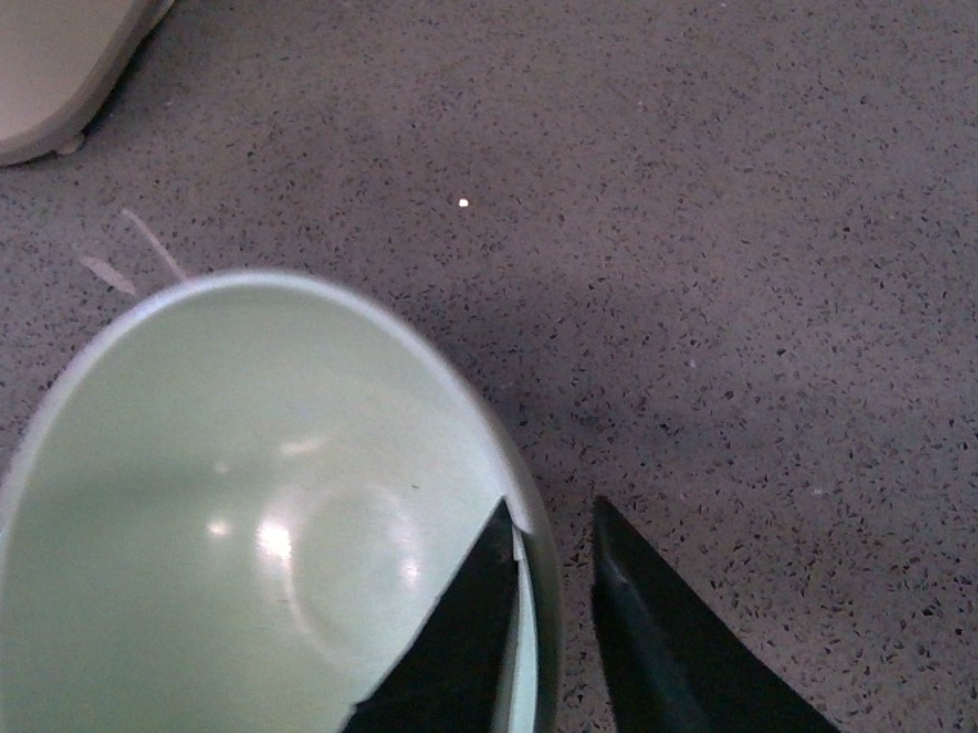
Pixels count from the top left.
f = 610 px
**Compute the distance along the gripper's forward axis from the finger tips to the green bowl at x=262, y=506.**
5.6 cm

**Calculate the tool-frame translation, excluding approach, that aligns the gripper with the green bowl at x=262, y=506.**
7.4 cm to the left; 5.1 cm down

